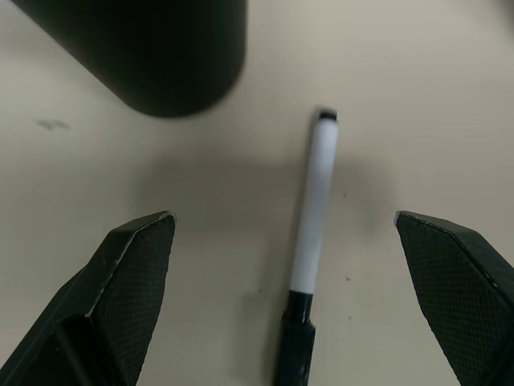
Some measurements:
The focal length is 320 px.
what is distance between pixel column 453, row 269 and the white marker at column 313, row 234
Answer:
I get 2.2 inches.
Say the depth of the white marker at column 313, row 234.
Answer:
Estimated at 4.8 inches.
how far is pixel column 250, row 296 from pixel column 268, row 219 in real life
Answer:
They're about 1.2 inches apart.
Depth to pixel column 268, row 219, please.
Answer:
Somewhere near 5.0 inches.
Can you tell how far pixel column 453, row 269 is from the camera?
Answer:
I'd say 2.8 inches.
